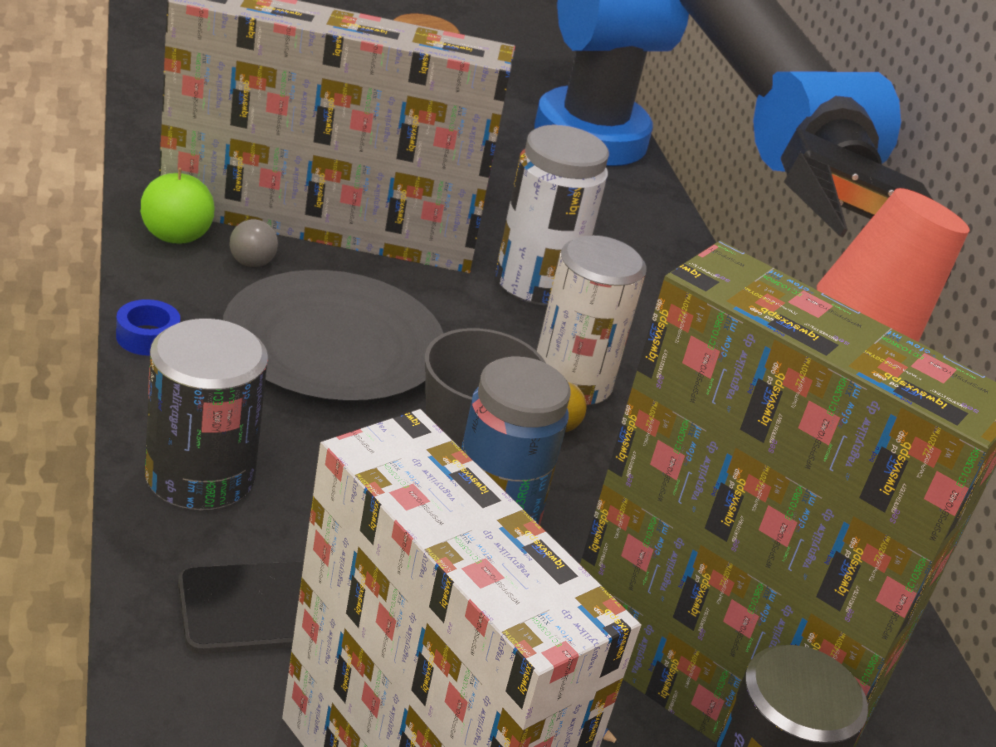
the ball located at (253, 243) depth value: 117 centimeters
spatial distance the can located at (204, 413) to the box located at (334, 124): 37 centimeters
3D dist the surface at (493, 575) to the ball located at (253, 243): 59 centimeters
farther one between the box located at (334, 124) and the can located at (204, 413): The box
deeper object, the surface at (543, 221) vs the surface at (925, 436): The surface at (543, 221)
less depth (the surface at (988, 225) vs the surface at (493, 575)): The surface at (493, 575)
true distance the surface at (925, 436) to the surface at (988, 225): 61 centimeters
